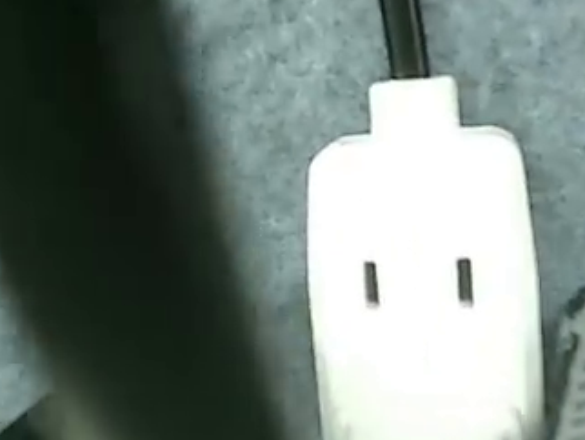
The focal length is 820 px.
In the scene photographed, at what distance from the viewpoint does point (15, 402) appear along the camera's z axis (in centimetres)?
14.2

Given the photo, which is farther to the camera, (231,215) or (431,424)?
(231,215)

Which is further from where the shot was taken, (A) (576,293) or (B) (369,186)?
(A) (576,293)

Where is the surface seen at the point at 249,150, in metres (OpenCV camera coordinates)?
(-0.006, -0.011, 0.122)

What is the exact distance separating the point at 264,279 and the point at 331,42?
3.9 cm

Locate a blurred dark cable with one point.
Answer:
(60,173)

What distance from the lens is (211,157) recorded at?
123 millimetres

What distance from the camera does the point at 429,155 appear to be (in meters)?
0.106

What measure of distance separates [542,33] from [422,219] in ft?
0.105

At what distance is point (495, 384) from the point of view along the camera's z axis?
10.4 cm

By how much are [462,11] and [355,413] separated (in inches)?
2.20

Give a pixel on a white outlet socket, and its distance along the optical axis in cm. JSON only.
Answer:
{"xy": [420, 297], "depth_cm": 10.7}

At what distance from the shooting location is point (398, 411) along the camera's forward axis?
4.09 inches

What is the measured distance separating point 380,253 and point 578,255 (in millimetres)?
37

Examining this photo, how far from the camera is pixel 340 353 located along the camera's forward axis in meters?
0.108

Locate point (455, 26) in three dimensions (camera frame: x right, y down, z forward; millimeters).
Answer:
(23, -27, 114)

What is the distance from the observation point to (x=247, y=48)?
0.383 ft

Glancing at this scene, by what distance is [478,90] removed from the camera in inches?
4.62
